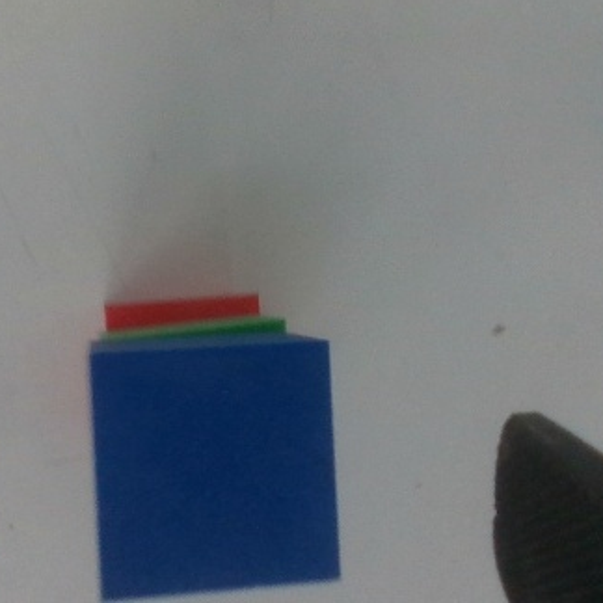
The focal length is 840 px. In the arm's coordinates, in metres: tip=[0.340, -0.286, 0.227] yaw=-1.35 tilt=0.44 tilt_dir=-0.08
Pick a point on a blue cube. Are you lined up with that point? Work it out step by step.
Blue cube: at (214, 464)
Going straight down, the gripper lands at: (201, 417)
Offset right in the picture ≈ 0.003 m
Offset up in the picture ≈ -0.010 m
Picture right, in the arm's axes = (cos(yaw), sin(yaw)) = (cos(-1.35), sin(-1.35)) = (0.219, -0.976)
Picture up, in the arm's axes = (-sin(yaw), cos(yaw)) = (0.976, 0.219)
Move = offset right × picture right + offset up × picture up = 0.003 × (0.219, -0.976) + (-0.010) × (0.976, 0.219) = (-0.009, -0.005) m
Goal = tip + move = (0.340, -0.286) + (-0.009, -0.005) = (0.331, -0.291) m
Length of the move = √((-0.009)² + (-0.005)²) = 0.010 m
Lined up (within 0.02 m)? 0.010 < 0.02, so yes
